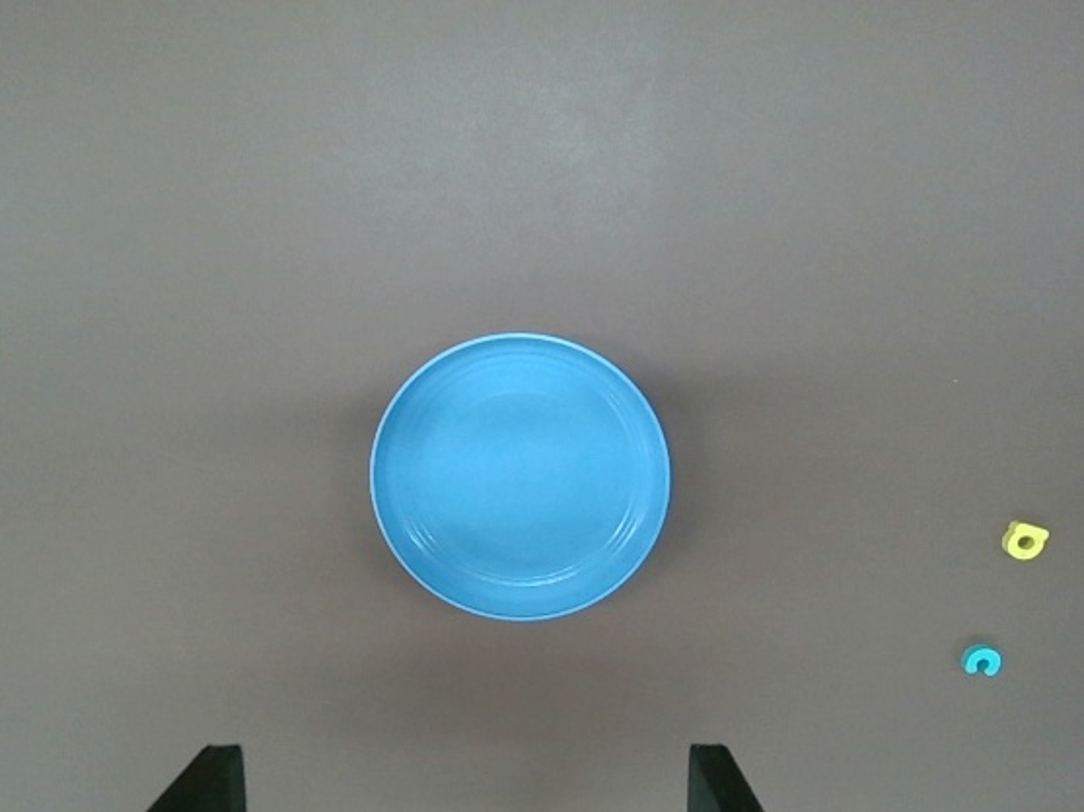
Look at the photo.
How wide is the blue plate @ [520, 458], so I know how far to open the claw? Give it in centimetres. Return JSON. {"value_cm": 19.6}
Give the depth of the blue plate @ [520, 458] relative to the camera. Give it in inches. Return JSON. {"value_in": 20.2}
